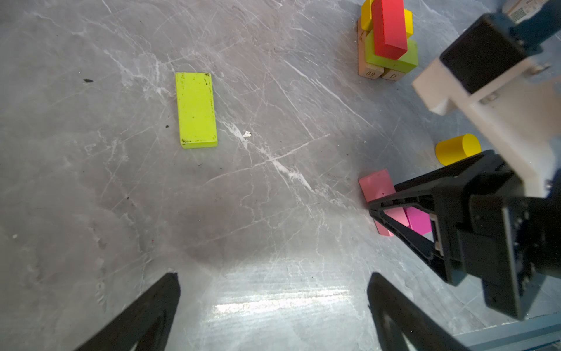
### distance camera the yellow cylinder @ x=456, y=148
23.0 centimeters

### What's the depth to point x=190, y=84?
17.1 centimeters

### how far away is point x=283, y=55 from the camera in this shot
21.7 centimeters

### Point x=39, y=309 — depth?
13.6 centimeters

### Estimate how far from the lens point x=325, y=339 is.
18.2 centimeters

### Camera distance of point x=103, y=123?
16.3 centimeters

